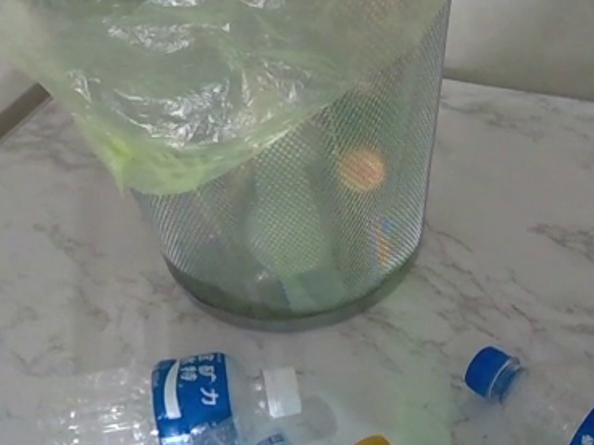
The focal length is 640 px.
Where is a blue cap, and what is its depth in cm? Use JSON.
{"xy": [491, 374], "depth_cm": 37.7}
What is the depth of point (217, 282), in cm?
43.9
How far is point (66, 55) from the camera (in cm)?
28.4
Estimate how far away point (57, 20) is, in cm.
27.4
